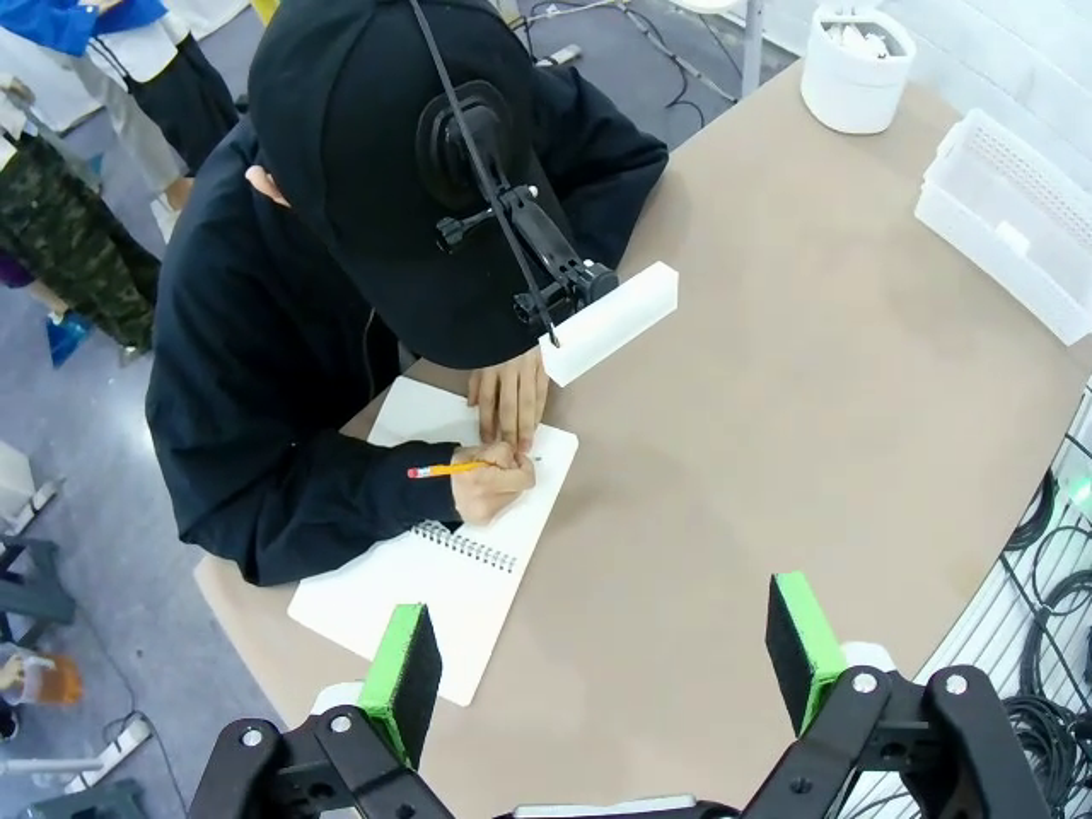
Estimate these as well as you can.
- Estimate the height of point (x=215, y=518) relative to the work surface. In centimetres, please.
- Point (x=215, y=518) is 8.7cm above the work surface.
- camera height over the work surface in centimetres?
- The camera is 57.8cm above the work surface.
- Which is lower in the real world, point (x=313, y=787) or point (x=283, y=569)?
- Of point (x=313, y=787) and point (x=283, y=569), point (x=283, y=569) is lower.
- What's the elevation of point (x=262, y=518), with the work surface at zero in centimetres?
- Measured up from the work surface, point (x=262, y=518) is at 7.5cm.
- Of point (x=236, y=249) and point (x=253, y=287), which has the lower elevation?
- The one that's lower is point (x=253, y=287).
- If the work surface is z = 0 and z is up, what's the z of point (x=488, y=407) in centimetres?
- Point (x=488, y=407) is 2.2cm above the work surface.
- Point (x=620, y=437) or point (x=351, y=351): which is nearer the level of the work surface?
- Of point (x=620, y=437) and point (x=351, y=351), point (x=620, y=437) is lower.
